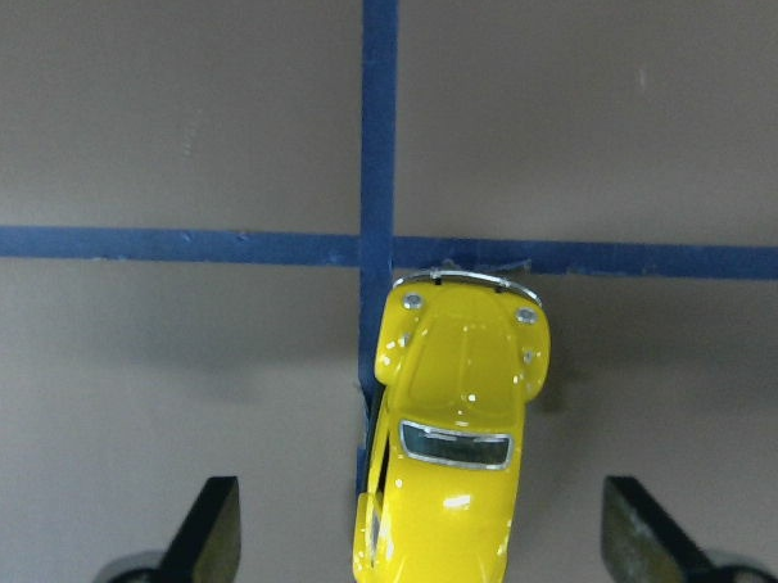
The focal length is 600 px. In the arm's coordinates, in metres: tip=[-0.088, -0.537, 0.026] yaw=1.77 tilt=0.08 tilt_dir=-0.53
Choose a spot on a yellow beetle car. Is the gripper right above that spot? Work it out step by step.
Yellow beetle car: at (457, 455)
Spot straight below the gripper: (416, 490)
Gap right in the picture ≈ 0.010 m
Gap up in the picture ≈ 0.011 m
Picture right, in the arm's axes = (cos(yaw), sin(yaw)) = (cos(1.77), sin(1.77)) = (-0.198, 0.980)
Picture up, in the arm's axes = (-sin(yaw), cos(yaw)) = (-0.980, -0.198)
Move = gap right * picture right + gap up * picture up = 0.010 * (-0.198, 0.980) + 0.011 * (-0.980, -0.198) = (-0.013, 0.008) m
New position = tip + move = (-0.088, -0.537) + (-0.013, 0.008) = (-0.101, -0.529) m
Length of the move = sqrt((-0.013)^2 + 0.008^2) = 0.015 m
Lined up (within 0.02 m)? 0.015 < 0.02, so yes
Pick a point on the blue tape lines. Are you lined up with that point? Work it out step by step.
Blue tape lines: at (379, 121)
Spot straight below the gripper: (416, 490)
Gap right in the picture ≈ -0.011 m
Gap up in the picture ≈ 0.099 m
Picture right, in the arm's axes = (cos(yaw), sin(yaw)) = (cos(1.77), sin(1.77)) = (-0.198, 0.980)
Picture up, in the arm's axes = (-sin(yaw), cos(yaw)) = (-0.980, -0.198)
Move = gap right * picture right + gap up * picture up = -0.011 * (-0.198, 0.980) + 0.099 * (-0.980, -0.198) = (-0.095, -0.030) m
New position = tip + move = (-0.088, -0.537) + (-0.095, -0.030) = (-0.183, -0.567) m
Length of the move = sqrt((-0.095)^2 + (-0.030)^2) = 0.100 m
Lined up (within 0.02 m)? 0.100 >= 0.02, so no
